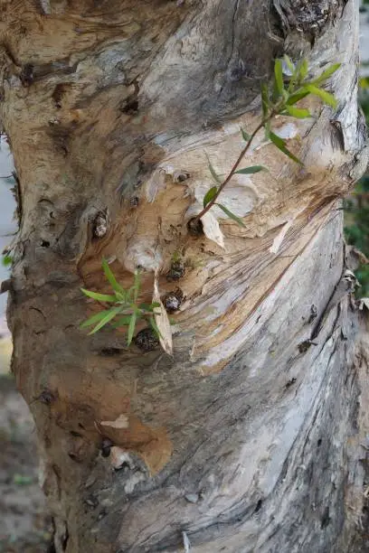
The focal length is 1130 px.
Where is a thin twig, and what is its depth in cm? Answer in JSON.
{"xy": [238, 162], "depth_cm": 126.6}
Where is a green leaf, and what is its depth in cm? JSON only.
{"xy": [279, 76], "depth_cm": 120.3}
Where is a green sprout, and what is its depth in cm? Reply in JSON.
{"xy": [272, 107], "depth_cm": 122.7}
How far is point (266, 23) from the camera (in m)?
1.442
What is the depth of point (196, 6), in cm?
147.6
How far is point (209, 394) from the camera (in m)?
1.552
